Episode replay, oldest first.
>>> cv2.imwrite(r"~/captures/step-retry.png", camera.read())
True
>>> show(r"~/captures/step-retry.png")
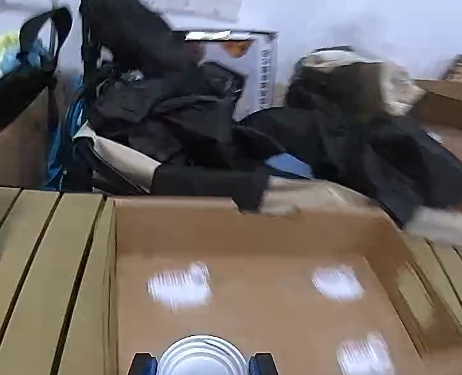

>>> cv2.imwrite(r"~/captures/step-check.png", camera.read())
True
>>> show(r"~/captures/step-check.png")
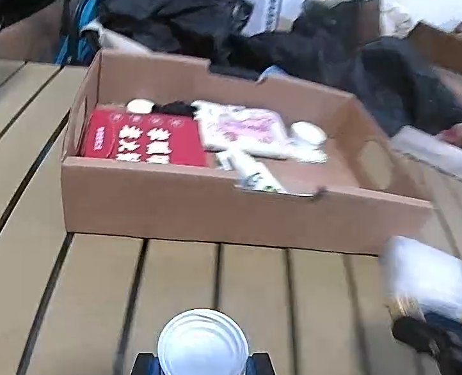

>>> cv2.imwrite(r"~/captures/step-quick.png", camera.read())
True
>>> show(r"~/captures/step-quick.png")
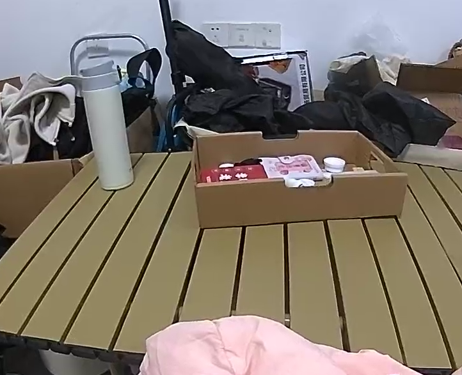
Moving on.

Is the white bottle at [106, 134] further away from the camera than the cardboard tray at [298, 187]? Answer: yep
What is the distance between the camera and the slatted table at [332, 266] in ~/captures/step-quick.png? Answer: around 0.47 m
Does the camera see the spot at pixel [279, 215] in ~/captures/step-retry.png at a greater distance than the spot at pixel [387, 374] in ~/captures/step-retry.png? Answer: yep
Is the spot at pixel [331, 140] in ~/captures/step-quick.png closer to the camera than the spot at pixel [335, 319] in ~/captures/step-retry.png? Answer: nope
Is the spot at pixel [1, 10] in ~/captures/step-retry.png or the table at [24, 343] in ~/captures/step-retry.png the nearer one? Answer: the table at [24, 343] in ~/captures/step-retry.png
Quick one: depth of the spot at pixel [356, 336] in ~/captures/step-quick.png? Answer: around 0.37 m
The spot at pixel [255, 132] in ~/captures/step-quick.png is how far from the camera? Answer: around 0.72 m
